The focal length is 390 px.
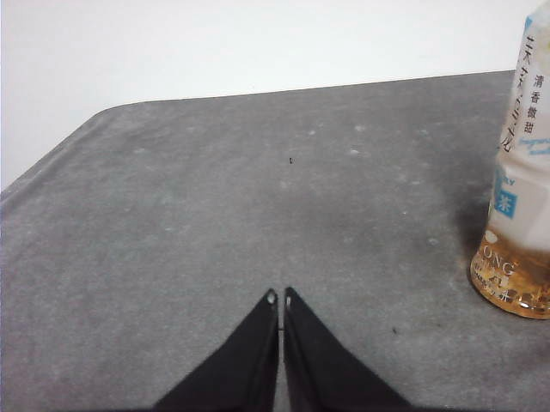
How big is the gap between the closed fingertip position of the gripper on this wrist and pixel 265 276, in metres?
0.180

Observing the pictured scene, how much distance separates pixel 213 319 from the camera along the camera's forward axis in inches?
10.65

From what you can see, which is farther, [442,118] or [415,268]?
[442,118]

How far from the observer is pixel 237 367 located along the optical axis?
0.078 metres

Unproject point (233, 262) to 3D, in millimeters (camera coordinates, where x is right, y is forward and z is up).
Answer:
(-39, 319, -46)

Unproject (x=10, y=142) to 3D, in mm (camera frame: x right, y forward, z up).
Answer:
(-510, 738, 122)

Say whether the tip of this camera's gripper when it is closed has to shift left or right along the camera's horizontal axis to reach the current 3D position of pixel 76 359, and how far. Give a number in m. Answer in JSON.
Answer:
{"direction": "left", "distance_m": 0.134}

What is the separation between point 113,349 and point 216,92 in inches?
20.40

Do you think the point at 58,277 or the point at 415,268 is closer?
the point at 415,268

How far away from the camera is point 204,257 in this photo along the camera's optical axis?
1.077 ft

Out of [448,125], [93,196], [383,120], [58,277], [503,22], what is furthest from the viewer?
[503,22]

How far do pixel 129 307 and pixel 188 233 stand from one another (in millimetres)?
89

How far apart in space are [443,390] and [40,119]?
0.774 m

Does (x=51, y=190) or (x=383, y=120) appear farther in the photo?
(x=383, y=120)

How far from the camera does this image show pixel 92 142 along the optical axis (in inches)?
22.89

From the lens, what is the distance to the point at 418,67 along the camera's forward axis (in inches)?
25.80

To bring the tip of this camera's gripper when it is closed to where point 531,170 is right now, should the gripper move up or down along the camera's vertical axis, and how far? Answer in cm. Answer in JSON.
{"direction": "up", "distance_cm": 4.8}

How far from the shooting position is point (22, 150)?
74.7 centimetres

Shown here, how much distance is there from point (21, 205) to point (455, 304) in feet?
1.446

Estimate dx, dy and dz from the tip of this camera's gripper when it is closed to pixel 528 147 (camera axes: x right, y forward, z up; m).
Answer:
(0.122, 0.073, 0.059)

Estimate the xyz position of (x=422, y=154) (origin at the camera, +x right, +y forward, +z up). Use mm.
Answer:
(158, 439, 58)

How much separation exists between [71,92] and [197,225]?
48.5 cm

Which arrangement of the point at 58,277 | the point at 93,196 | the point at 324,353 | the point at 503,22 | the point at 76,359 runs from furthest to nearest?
the point at 503,22 > the point at 93,196 > the point at 58,277 > the point at 76,359 > the point at 324,353

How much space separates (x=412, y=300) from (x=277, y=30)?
0.515 metres

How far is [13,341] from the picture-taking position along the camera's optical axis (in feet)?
0.894

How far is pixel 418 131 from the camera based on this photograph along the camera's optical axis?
0.491m

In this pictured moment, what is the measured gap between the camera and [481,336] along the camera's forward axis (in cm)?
23.8
